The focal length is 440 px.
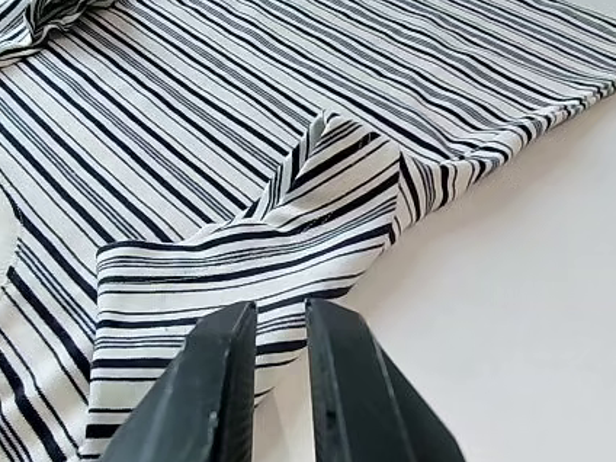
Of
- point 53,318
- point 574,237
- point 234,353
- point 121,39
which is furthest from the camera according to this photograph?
point 121,39

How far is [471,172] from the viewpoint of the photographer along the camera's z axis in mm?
212

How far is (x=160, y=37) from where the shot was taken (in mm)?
288

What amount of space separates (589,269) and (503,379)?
70 millimetres

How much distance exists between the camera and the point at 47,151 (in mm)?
213

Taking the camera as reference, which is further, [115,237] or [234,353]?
[115,237]

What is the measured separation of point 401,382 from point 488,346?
0.11 metres

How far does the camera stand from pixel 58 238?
0.587ft

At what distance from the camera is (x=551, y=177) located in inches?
8.94

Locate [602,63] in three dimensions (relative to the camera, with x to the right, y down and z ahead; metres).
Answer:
(0.179, -0.101, 0.292)

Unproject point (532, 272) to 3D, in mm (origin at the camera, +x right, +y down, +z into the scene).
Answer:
(94, 18, 189)

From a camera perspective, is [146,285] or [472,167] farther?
[472,167]

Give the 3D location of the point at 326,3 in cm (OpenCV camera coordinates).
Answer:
(1.2, -15.7, 33.1)

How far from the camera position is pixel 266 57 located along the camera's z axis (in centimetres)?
28.0

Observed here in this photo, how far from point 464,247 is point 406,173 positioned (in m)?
0.04

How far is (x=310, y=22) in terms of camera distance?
31.3 cm

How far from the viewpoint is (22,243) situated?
17.5 cm

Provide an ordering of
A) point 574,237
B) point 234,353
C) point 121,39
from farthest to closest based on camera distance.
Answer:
point 121,39 > point 574,237 > point 234,353

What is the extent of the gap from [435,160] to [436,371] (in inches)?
4.18

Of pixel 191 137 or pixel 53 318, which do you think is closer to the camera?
pixel 53 318

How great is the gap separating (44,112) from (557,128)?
271 mm

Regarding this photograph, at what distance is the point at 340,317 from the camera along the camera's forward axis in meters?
0.08

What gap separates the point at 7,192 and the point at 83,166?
3.4cm
